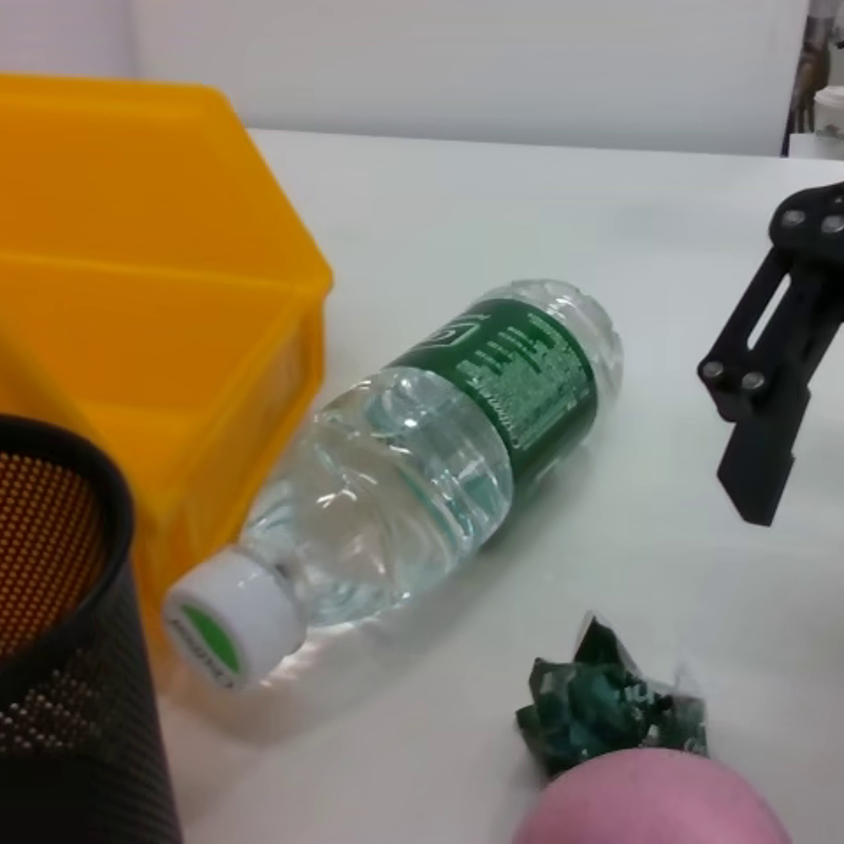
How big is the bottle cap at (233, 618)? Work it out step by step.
Actual size ≈ 3.1 cm
Opposite edges: (185, 660), (280, 578)
Size in pixels = sqrt((280 - 185)^2 + (660 - 578)^2) = 125 px
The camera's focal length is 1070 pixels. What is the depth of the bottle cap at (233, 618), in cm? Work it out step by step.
Depth = focal length * actual size / size in pixels = 1070 * 3.1 / 125 = 26.5 cm
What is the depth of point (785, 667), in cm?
29.2
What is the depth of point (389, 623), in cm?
30.6
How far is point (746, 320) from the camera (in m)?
0.26
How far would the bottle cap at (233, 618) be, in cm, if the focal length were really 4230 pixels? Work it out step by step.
Depth = focal length * actual size / size in pixels = 4230 * 3.1 / 125 = 104.9 cm
